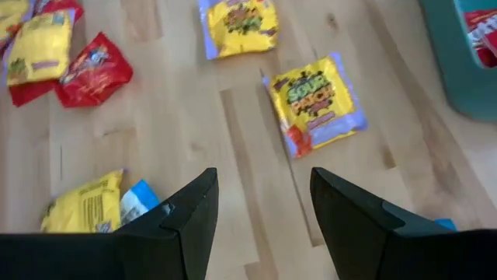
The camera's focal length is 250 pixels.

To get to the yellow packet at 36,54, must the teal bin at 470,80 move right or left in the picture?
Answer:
left
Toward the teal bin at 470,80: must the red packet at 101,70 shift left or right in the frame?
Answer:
right
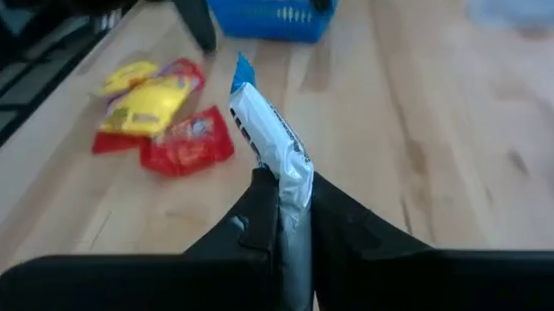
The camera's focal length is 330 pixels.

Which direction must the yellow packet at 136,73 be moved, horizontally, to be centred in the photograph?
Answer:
right
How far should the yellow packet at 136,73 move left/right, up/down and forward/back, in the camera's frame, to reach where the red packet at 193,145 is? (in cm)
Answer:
right: 7.4 centimetres, down: 7.0 centimetres, back: 6.9 centimetres
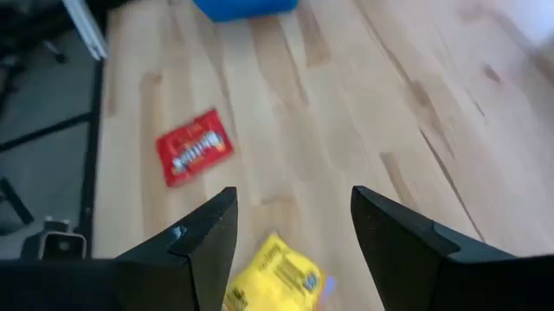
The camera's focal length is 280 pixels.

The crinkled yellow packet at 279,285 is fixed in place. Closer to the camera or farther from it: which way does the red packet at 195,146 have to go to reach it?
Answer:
closer
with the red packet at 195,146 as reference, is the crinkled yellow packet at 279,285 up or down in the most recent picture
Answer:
down
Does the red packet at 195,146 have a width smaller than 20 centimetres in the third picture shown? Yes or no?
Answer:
yes
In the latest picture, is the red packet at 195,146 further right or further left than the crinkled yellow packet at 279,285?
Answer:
left
